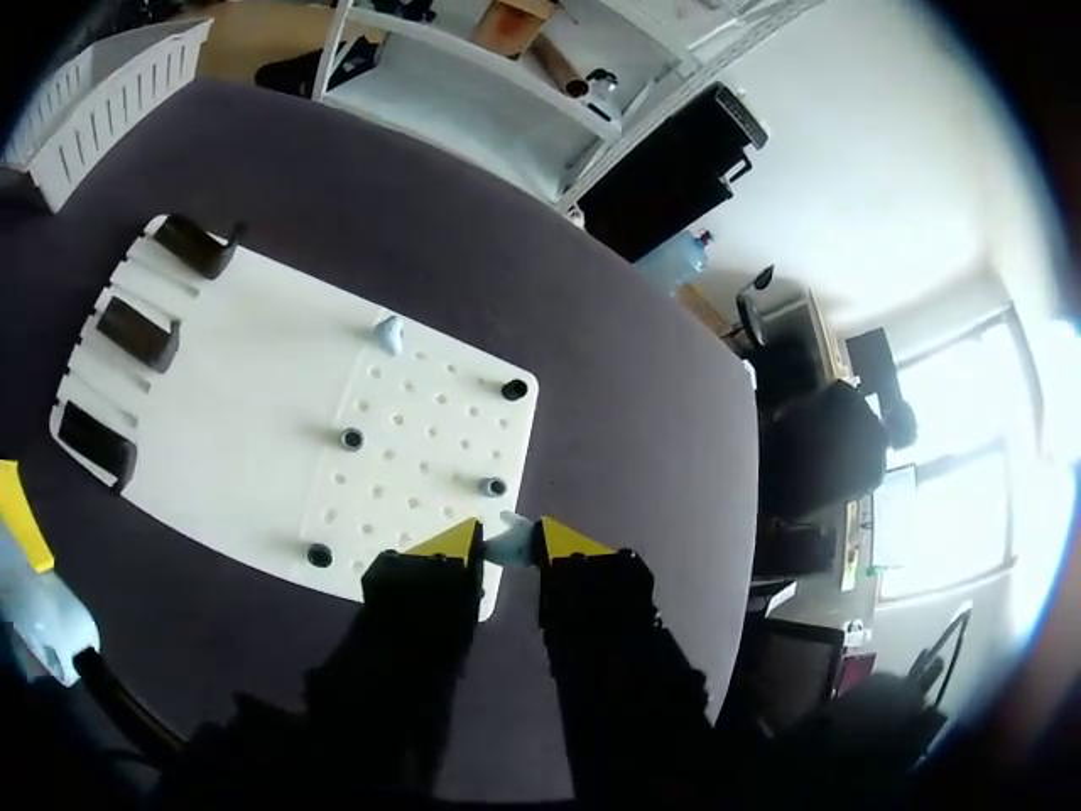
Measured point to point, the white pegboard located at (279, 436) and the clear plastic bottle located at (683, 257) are 1.66 m apart.
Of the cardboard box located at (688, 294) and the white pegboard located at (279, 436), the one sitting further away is the cardboard box.
